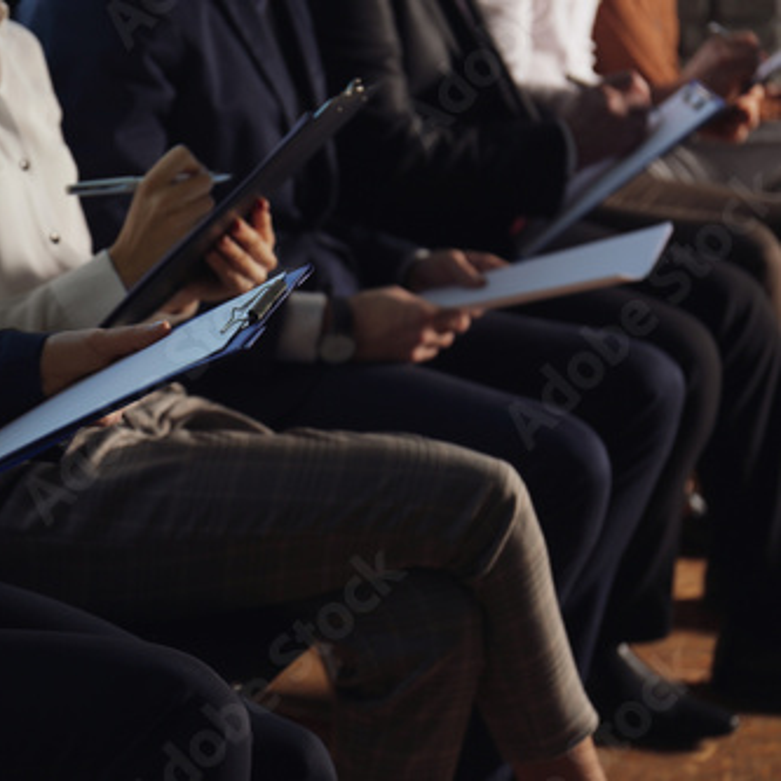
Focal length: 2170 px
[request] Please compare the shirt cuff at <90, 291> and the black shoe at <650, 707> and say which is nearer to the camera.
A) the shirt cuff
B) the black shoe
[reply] A) the shirt cuff
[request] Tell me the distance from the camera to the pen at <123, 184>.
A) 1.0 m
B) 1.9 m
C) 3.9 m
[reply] B) 1.9 m
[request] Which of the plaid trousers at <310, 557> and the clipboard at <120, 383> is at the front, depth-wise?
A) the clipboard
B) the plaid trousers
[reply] A) the clipboard
